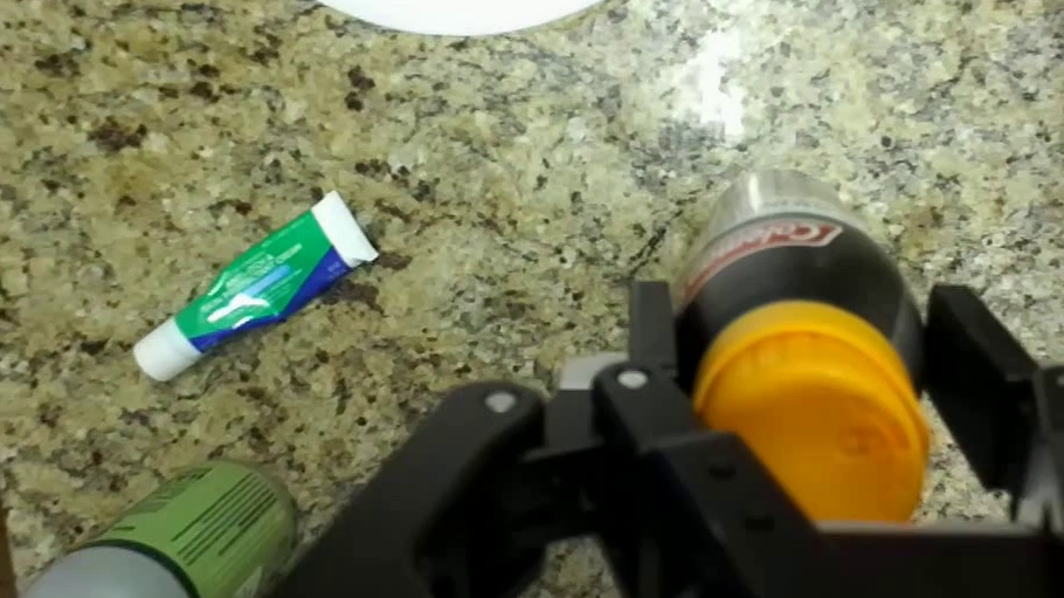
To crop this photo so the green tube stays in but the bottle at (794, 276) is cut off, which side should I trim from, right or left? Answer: Right.
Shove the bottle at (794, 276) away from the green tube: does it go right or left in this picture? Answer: Right.
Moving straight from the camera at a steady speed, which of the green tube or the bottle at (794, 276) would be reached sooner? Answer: The bottle.
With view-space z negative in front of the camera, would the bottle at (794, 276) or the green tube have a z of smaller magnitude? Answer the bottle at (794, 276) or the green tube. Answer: The bottle.
